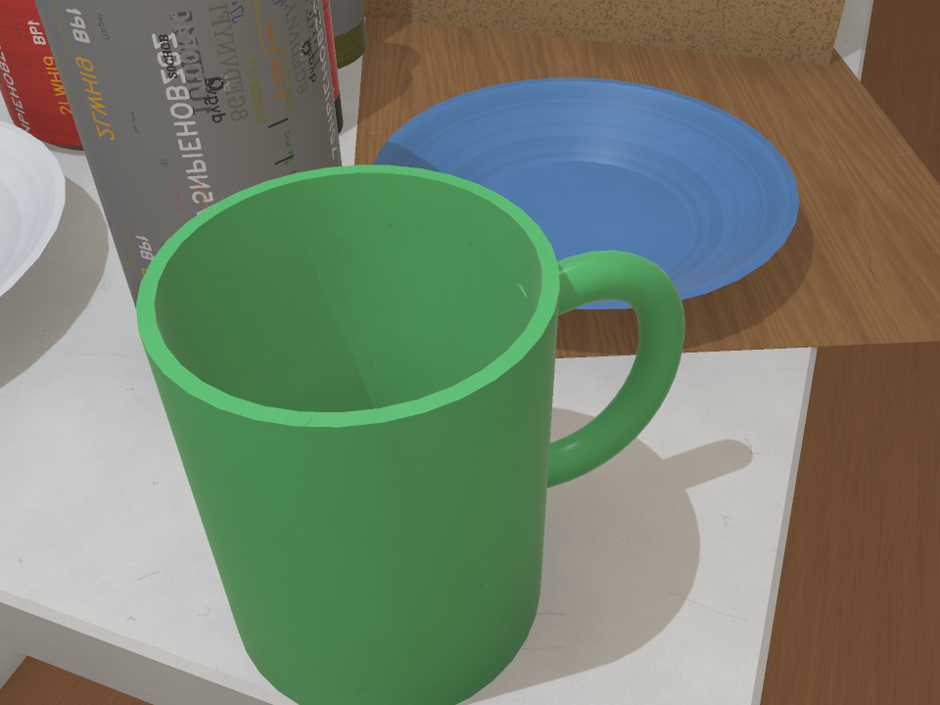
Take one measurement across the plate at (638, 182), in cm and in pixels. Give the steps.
Physical size ~ 14.0 cm
Edge pixels: (417, 114), (790, 230)
Apparent size = sqrt((790 - 417)**2 + (230 - 114)**2) = 391 px
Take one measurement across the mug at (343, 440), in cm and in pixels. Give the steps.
Physical size ~ 10.4 cm
Edge pixels: (237, 625), (489, 189)
Apparent size = sqrt((489 - 237)**2 + (625 - 189)**2) = 504 px
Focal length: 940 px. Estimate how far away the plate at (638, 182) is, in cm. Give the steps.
Distance = focal length * physical size / apparent size = 940 * 14.0 / 391 = 33.7 cm
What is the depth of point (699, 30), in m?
0.427
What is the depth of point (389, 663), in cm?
18.3
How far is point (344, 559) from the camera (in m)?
0.160
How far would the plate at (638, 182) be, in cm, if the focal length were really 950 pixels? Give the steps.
Distance = focal length * physical size / apparent size = 950 * 14.0 / 391 = 34.0 cm
